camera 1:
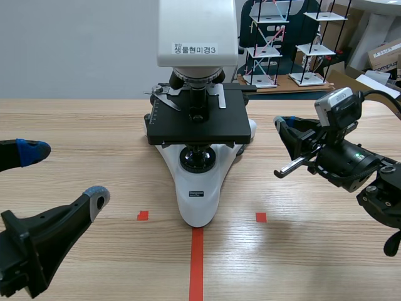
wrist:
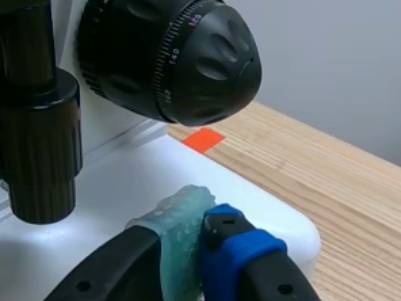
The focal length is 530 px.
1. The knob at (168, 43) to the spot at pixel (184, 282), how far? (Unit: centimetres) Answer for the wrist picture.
about 10.2cm
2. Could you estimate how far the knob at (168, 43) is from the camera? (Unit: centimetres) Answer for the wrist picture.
about 19.5cm
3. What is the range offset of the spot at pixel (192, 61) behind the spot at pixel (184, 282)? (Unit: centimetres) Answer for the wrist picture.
about 7.7cm
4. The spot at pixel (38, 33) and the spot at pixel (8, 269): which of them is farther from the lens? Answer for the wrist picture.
the spot at pixel (8, 269)
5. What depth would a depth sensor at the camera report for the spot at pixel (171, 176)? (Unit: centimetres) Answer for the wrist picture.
about 26.2cm
